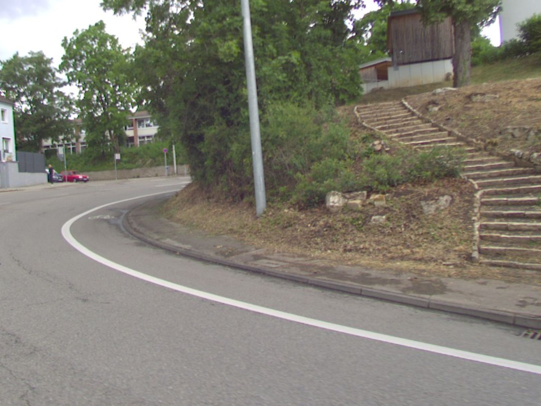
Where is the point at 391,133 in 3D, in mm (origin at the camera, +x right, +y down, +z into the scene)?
(3469, -1997, 16021)

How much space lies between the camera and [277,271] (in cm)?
978

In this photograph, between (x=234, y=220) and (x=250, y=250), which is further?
(x=234, y=220)

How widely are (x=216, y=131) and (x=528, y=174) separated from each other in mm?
10355

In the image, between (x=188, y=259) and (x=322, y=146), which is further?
(x=322, y=146)

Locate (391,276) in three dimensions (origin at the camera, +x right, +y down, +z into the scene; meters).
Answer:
(1.91, 1.15, 8.99)

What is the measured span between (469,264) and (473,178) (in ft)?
11.1

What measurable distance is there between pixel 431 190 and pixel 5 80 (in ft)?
225

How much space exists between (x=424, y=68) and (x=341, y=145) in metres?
14.3

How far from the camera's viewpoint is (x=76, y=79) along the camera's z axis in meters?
60.8

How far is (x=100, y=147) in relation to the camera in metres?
63.8

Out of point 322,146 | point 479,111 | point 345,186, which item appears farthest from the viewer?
point 479,111

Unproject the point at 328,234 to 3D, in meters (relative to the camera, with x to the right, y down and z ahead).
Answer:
(1.16, 0.62, 11.27)

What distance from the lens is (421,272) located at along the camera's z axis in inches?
362

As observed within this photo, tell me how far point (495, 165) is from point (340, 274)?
5.69m

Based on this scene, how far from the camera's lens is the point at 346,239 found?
1096 cm

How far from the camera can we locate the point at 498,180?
1214 cm

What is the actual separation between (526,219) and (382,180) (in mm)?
2813

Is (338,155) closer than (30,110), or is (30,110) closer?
(338,155)

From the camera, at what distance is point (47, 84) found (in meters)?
71.8

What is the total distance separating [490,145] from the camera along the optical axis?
13623mm

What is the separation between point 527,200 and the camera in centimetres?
1086

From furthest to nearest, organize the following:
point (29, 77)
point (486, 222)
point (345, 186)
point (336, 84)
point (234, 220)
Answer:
1. point (29, 77)
2. point (336, 84)
3. point (234, 220)
4. point (345, 186)
5. point (486, 222)
